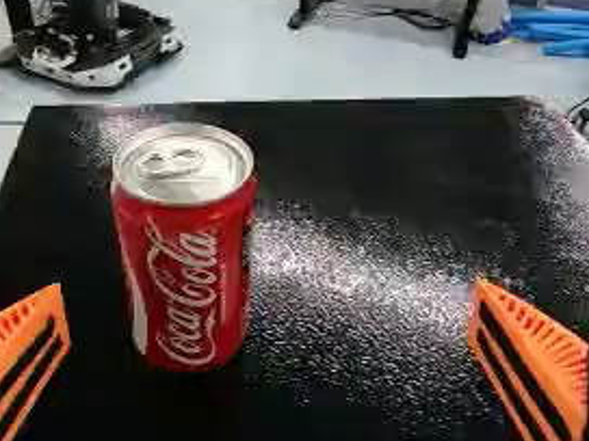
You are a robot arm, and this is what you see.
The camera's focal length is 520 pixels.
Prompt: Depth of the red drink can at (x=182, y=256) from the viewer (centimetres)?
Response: Approximately 20.7 cm

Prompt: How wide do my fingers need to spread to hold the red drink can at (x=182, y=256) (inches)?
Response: Approximately 2.1 in

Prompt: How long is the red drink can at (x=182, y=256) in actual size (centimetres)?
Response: Approximately 11.6 cm

